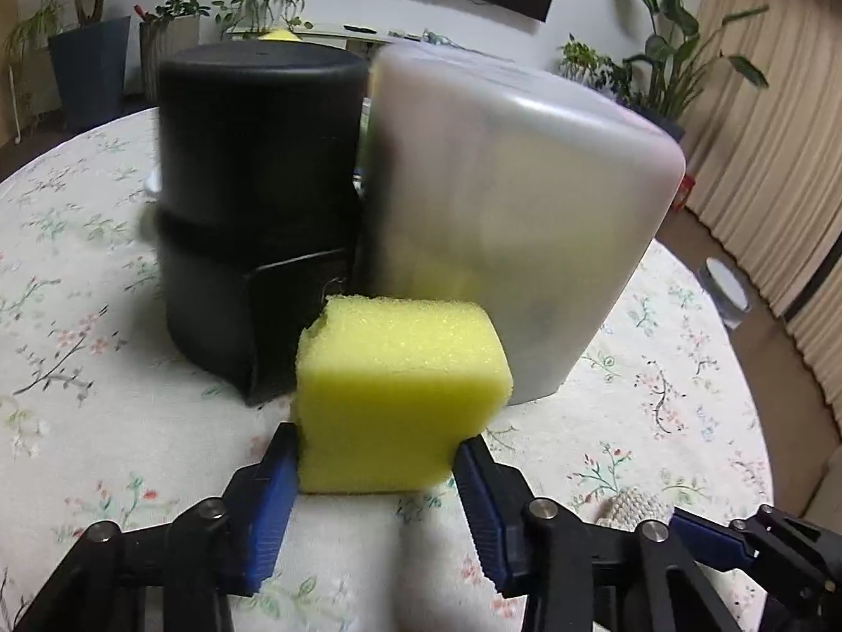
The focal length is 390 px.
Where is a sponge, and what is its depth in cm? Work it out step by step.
Location: (401, 395)
Endpoints: (295, 394), (510, 397)
Size in pixels = √((510 - 295)² + (397 - 394)²) = 215 px
Physical size ≈ 5.5 cm
Depth = focal length · physical size / size in pixels = 390 · 5.5 / 215 = 10.0 cm
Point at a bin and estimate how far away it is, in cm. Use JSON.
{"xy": [512, 214], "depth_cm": 9.2}
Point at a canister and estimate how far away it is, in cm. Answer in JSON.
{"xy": [259, 208], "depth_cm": 10.2}
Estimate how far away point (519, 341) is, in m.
0.128
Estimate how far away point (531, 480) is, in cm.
14.4
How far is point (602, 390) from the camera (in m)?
0.183
